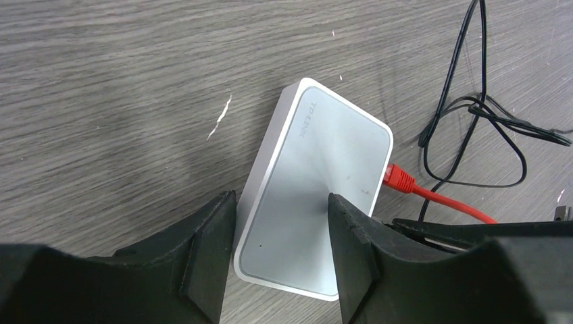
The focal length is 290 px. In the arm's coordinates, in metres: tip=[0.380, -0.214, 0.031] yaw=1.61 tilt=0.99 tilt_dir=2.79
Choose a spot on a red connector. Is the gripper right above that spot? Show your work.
Red connector: at (399, 180)
Going straight down, the gripper lands at: (281, 198)
Offset right in the image ≈ 0.081 m
Offset up in the image ≈ 0.007 m
Image right, in the arm's axes = (cos(yaw), sin(yaw)) = (cos(1.61), sin(1.61)) = (-0.039, 0.999)
Image up, in the arm's axes = (-sin(yaw), cos(yaw)) = (-0.999, -0.039)
Move = offset right · image right + offset up · image up = 0.081 · (-0.039, 0.999) + 0.007 · (-0.999, -0.039) = (-0.010, 0.081) m
New position = tip + move = (0.380, -0.214) + (-0.010, 0.081) = (0.370, -0.133) m
Length of the move = √((-0.010)² + 0.081²) = 0.082 m
Lined up (within 0.02 m)? 0.082 ≥ 0.02, so no
